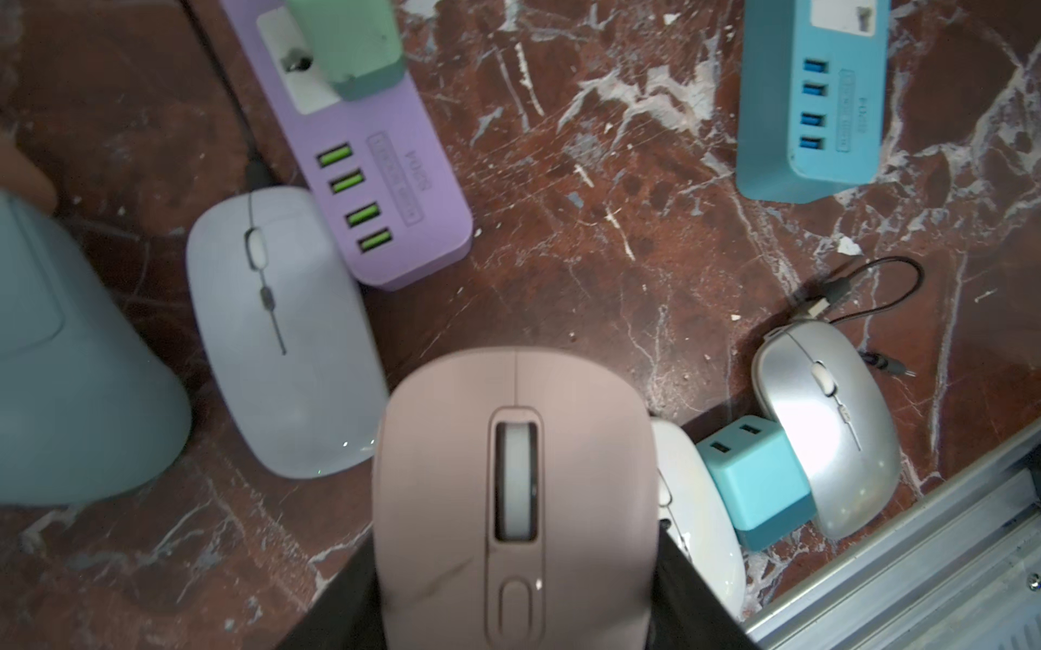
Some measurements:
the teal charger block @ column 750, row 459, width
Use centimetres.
approximately 4.0 cm
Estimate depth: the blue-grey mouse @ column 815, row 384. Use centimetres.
approximately 17.8 cm
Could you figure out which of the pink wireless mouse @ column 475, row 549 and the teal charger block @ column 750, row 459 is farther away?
the teal charger block
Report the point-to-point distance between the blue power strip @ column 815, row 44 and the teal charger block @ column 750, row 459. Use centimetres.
approximately 17.6 cm
